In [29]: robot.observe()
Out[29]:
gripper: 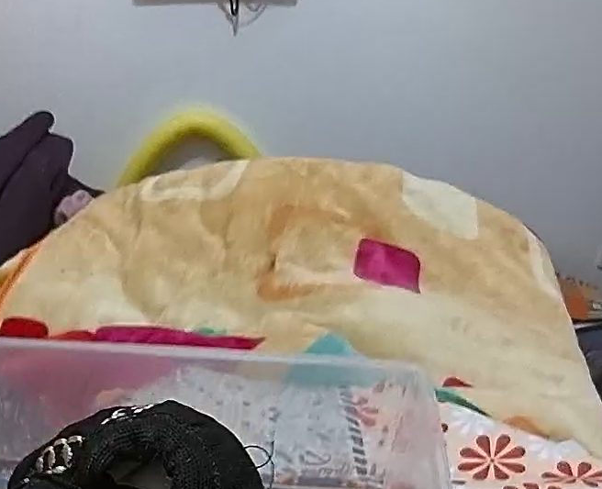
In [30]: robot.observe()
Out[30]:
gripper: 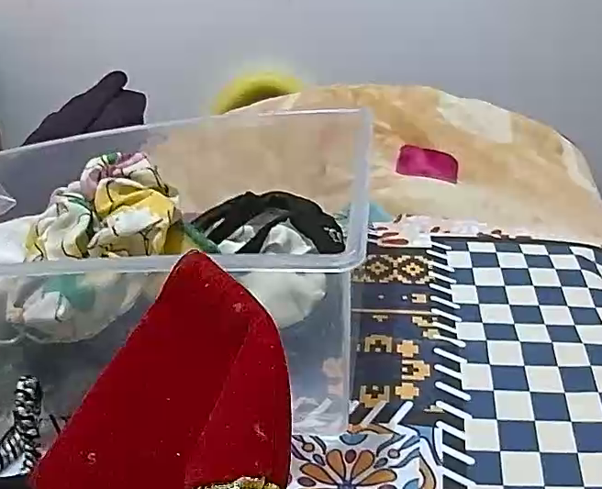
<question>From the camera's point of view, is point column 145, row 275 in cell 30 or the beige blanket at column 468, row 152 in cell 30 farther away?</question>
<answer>the beige blanket at column 468, row 152 in cell 30</answer>
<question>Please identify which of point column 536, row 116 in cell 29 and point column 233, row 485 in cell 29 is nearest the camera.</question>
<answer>point column 233, row 485 in cell 29</answer>
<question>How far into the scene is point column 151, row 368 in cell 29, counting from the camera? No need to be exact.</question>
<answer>0.2 m</answer>
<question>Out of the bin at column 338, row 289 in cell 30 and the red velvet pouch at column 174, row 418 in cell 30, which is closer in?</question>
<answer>the red velvet pouch</answer>
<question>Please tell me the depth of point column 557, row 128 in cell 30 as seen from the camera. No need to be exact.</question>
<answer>1.5 m</answer>
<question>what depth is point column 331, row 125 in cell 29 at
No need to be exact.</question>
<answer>1.5 m</answer>
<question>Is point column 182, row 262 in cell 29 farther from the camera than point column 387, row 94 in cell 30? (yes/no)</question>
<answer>no</answer>
